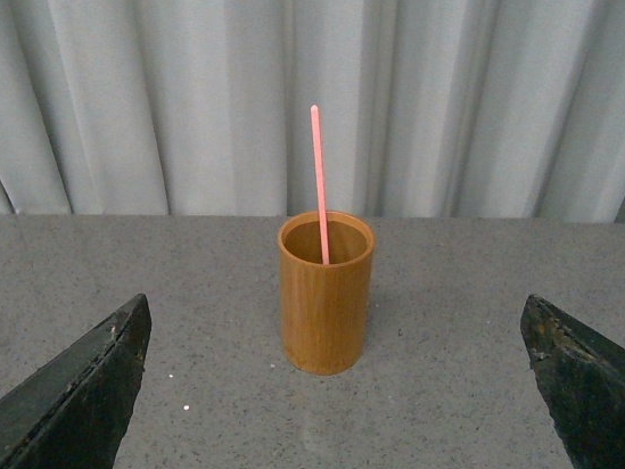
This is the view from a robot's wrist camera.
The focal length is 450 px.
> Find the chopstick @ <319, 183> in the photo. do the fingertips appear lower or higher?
lower
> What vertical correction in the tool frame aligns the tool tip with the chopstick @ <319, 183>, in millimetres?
119 mm down
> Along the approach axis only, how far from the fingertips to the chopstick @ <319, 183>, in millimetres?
approx. 289 mm
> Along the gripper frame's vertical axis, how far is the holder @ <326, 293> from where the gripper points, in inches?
6.8 in down
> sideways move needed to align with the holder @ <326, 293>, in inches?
0.8 in right
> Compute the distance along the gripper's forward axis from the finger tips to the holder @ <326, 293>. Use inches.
approx. 8.0 in
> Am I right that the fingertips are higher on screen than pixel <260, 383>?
yes
